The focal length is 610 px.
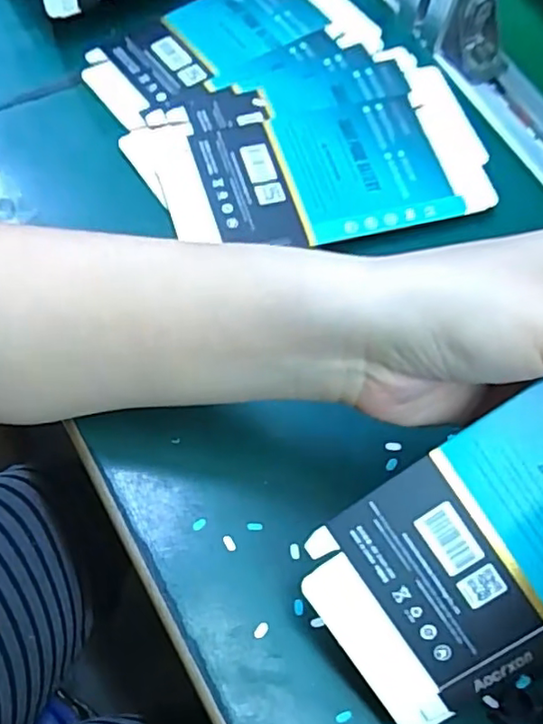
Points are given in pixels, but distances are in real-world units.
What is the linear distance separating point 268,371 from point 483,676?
0.141 metres

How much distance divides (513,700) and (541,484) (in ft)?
0.315

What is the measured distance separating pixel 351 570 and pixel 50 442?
0.544m

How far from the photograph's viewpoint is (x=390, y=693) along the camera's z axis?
0.702 ft

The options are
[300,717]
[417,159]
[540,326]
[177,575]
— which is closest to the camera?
[540,326]

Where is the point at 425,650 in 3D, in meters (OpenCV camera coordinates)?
(0.059, 0.110, 0.216)

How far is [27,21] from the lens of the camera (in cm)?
43.1

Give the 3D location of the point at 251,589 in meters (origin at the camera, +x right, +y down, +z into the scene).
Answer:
(-0.008, 0.102, 0.252)

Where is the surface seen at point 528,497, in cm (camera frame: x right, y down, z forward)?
(9.1, 5.2, 22.4)

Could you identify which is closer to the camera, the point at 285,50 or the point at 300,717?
the point at 300,717

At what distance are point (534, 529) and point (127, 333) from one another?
168 mm

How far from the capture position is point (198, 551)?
260mm

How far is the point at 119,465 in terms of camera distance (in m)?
0.278

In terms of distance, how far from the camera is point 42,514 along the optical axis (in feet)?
1.780

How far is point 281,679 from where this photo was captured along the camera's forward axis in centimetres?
23.2

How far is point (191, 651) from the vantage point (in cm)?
23.4

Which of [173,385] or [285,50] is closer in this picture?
[173,385]

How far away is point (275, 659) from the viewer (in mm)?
236

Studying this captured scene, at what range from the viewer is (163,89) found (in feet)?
1.364

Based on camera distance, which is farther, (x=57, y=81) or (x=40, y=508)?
(x=40, y=508)

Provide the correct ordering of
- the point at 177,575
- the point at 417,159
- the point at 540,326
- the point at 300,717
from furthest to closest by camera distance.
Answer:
the point at 417,159 > the point at 177,575 > the point at 300,717 > the point at 540,326

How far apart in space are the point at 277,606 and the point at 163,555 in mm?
56

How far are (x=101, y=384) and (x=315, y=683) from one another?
6.19 inches
